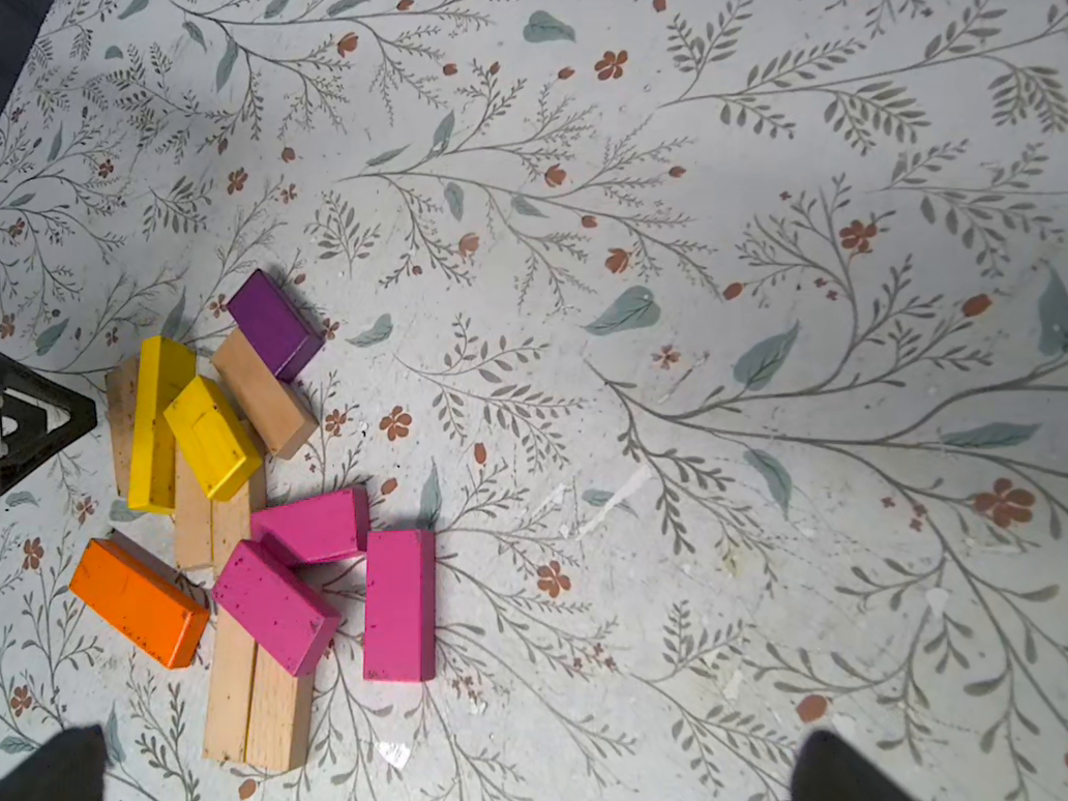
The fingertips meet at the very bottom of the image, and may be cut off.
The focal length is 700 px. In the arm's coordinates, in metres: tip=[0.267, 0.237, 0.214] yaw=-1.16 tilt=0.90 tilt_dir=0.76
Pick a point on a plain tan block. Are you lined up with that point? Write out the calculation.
Plain tan block: at (266, 401)
Where the gripper would land if it went straight down: (664, 699)
Gap right in the picture: about -0.190 m
Gap up in the picture: about 0.132 m
Picture right, in the arm's axes = (cos(yaw), sin(yaw)) = (cos(-1.16), sin(-1.16)) = (0.399, -0.917)
Picture up, in the arm's axes = (-sin(yaw), cos(yaw)) = (0.917, 0.399)
Move = gap right * picture right + gap up * picture up = -0.190 * (0.399, -0.917) + 0.132 * (0.917, 0.399) = (0.045, 0.227) m
New position = tip + move = (0.267, 0.237) + (0.045, 0.227) = (0.312, 0.464) m
Distance to move = sqrt(0.045^2 + 0.227^2) = 0.231 m
Lined up (within 0.02 m)? 0.231 >= 0.02, so no
